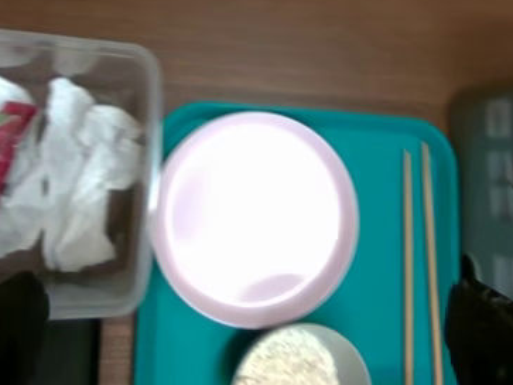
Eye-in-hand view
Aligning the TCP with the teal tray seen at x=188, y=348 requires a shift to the left.
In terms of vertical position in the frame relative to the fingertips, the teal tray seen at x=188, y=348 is further down.
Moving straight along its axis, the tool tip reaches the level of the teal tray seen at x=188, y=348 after 20.2 cm.
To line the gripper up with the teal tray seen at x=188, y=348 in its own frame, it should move 5.2 cm left and 26.9 cm down.
